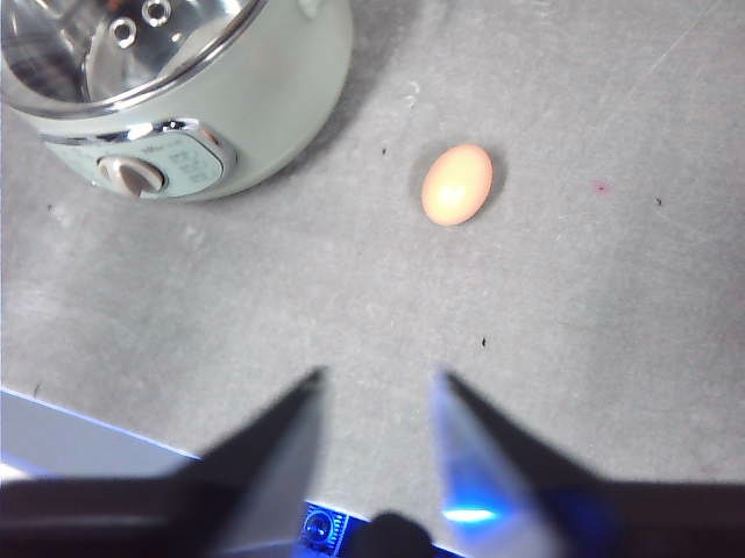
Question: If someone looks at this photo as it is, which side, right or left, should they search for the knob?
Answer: left

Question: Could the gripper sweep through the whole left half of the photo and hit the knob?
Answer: yes

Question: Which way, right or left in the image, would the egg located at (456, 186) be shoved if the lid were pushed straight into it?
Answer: right

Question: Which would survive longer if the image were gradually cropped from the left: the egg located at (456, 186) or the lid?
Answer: the egg

